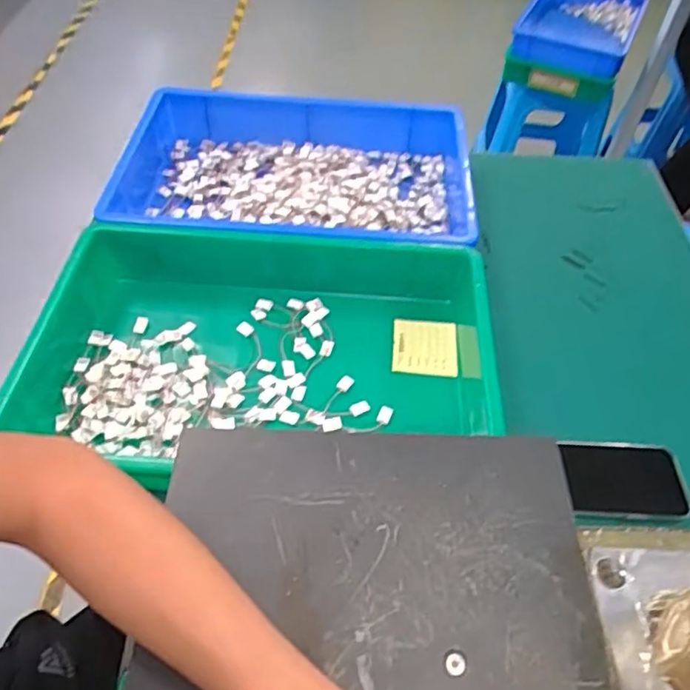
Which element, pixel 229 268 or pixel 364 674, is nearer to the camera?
pixel 364 674

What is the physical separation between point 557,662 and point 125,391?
1.463ft

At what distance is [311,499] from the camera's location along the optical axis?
430 millimetres

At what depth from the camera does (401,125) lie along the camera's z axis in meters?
0.840

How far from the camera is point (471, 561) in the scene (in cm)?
40.2

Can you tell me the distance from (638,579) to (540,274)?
42.4 centimetres

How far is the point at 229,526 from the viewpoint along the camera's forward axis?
0.413 meters

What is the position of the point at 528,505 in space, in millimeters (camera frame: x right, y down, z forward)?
(136, 119, 427)

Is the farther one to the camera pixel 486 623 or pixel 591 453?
pixel 591 453

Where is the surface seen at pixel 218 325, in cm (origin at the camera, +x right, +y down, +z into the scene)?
(-14.4, -2.2, 65.1)

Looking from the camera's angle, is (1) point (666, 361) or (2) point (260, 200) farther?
(2) point (260, 200)

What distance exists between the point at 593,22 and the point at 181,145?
153.5 centimetres

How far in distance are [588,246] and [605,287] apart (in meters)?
0.074

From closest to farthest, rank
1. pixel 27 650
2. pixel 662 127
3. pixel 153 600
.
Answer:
pixel 153 600
pixel 27 650
pixel 662 127

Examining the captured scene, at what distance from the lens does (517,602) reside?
1.264ft

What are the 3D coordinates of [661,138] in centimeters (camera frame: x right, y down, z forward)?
(109.0, -71.0, 198.3)

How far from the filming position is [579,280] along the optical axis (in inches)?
28.51

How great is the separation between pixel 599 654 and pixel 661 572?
0.079 metres

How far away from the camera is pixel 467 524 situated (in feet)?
1.374

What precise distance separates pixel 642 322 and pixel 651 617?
1.274 feet

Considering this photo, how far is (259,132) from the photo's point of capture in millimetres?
874

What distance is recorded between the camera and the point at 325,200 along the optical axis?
2.416 feet

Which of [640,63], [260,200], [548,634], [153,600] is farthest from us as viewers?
[640,63]
